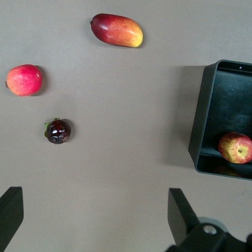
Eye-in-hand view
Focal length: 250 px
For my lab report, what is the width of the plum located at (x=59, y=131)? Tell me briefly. The true width of the plum located at (x=59, y=131) is 5.6cm.
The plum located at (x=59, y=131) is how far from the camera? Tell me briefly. The estimated depth of the plum located at (x=59, y=131) from the camera is 58.7cm.
